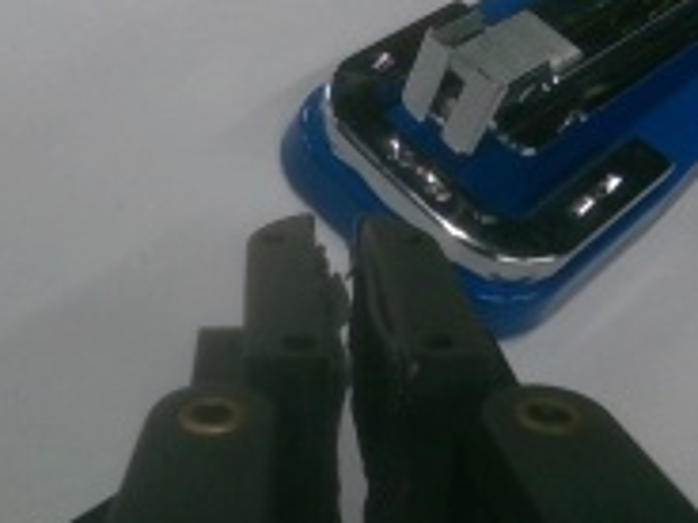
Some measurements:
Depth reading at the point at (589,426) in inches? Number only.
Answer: 2.8
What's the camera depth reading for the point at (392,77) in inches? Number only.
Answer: 5.9
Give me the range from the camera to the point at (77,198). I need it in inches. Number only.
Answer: 5.6
